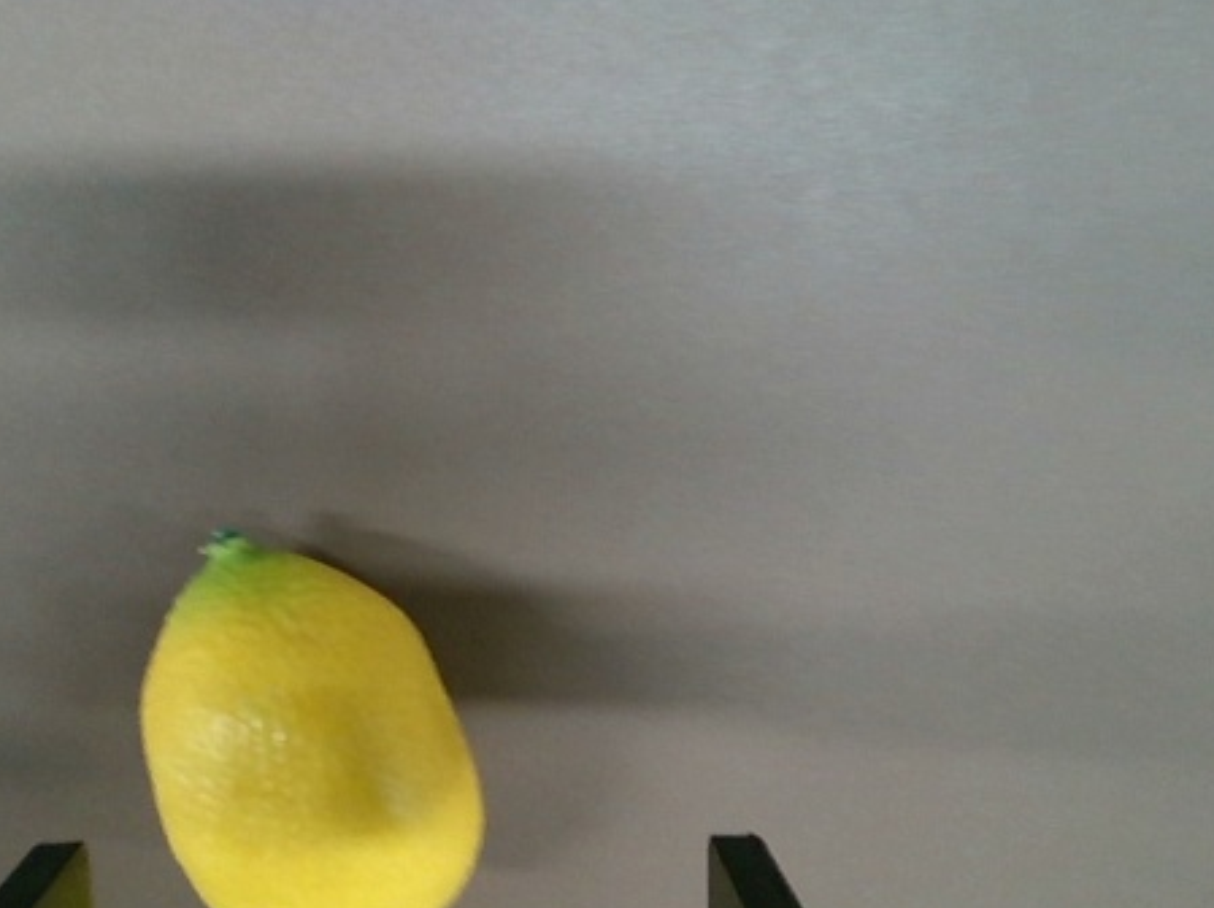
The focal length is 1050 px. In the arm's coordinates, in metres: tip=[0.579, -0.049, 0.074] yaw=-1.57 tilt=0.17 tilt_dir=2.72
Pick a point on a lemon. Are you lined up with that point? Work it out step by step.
Lemon: at (317, 793)
Where the gripper would land: (433, 699)
Error right in the image: about -0.019 m
Error up in the image: about -0.007 m
Image right, in the arm's axes = (cos(yaw), sin(yaw)) = (cos(-1.57), sin(-1.57)) = (0.001, -1.000)
Image up, in the arm's axes = (-sin(yaw), cos(yaw)) = (1.000, 0.001)
Move = error right * image right + error up * image up = -0.019 * (0.001, -1.000) + (-0.007) * (1.000, 0.001) = (-0.007, 0.019) m
Goal = tip + move = (0.579, -0.049) + (-0.007, 0.019) = (0.572, -0.030) m
Length of the move = sqrt((-0.007)^2 + 0.019^2) = 0.02025 m
Lined up (within 0.02 m)? 0.02025 >= 0.02, so no
